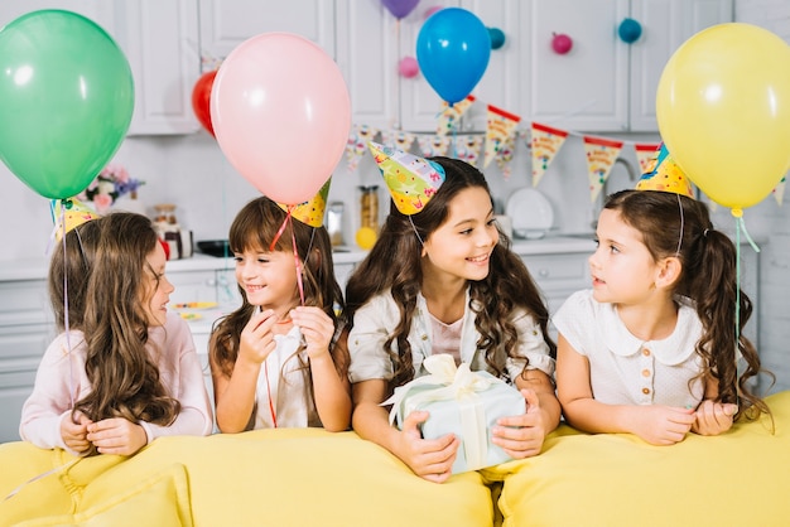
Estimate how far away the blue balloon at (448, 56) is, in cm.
328.3
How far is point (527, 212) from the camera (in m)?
4.492
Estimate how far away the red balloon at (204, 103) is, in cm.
353.3
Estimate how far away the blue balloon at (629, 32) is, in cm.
428.1
